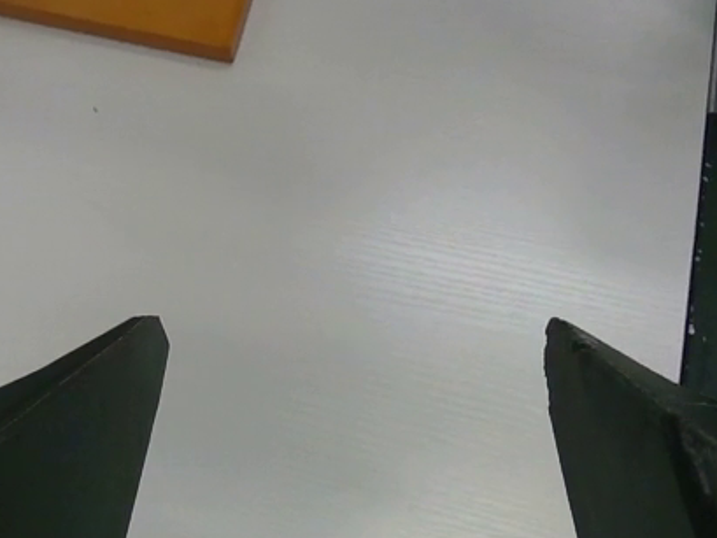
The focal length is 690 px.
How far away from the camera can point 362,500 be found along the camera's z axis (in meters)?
0.388

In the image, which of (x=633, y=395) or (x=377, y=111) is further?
(x=377, y=111)

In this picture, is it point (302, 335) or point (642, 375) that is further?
point (302, 335)

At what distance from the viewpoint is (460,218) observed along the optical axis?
434mm

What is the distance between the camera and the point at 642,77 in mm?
467

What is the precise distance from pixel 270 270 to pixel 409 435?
12.8 centimetres

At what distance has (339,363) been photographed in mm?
407

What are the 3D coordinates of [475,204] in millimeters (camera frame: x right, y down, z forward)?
(75, -41, 437)

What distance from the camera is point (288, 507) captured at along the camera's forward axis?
1.264 ft

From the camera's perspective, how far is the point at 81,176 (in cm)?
42.8

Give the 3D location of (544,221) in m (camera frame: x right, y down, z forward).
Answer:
(0.118, -0.030, 0.437)

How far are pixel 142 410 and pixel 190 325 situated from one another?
0.909ft

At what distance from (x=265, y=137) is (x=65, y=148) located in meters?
0.128

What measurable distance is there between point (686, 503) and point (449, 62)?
0.414 m

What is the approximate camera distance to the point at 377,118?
0.449m

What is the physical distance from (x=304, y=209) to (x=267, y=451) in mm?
148

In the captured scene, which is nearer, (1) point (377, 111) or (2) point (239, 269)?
(2) point (239, 269)

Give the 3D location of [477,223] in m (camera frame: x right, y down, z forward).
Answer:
(0.075, -0.029, 0.434)

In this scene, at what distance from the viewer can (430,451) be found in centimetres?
39.7

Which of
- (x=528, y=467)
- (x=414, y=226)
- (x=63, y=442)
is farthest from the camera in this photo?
(x=414, y=226)

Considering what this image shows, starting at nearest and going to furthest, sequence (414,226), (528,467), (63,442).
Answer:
(63,442), (528,467), (414,226)

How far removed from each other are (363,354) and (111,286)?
158 mm

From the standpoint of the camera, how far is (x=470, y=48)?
466mm
